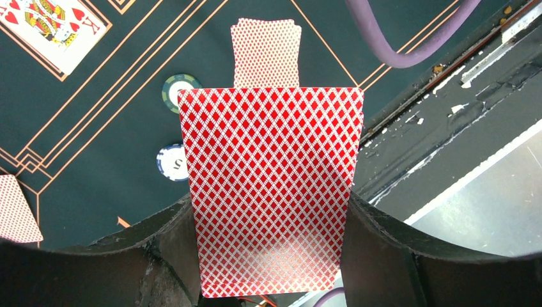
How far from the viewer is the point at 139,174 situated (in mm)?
308

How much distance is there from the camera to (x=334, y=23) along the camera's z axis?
27.4 cm

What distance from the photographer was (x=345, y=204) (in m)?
0.116

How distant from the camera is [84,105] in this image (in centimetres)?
28.1

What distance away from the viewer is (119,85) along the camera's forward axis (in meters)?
0.278

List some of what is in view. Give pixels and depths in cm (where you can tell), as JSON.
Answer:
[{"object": "red-backed playing card", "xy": [271, 185], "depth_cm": 10.5}, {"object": "white chip", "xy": [172, 163], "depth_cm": 29.4}, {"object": "green chip", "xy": [179, 89]}]

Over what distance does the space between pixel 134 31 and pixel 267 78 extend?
135 millimetres

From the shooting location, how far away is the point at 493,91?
1.019 feet

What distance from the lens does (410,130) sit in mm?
319

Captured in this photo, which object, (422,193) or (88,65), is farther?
(422,193)

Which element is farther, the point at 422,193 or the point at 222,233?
the point at 422,193

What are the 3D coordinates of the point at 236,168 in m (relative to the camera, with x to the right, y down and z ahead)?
(-0.015, 0.005, 0.101)

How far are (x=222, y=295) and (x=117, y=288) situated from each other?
81 millimetres

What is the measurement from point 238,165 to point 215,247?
0.039m

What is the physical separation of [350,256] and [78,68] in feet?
0.994

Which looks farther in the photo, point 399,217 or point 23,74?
point 399,217

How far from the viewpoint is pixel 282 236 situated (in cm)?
11.5

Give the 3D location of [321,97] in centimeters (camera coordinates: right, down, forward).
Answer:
(1.5, -2.0, 9.4)
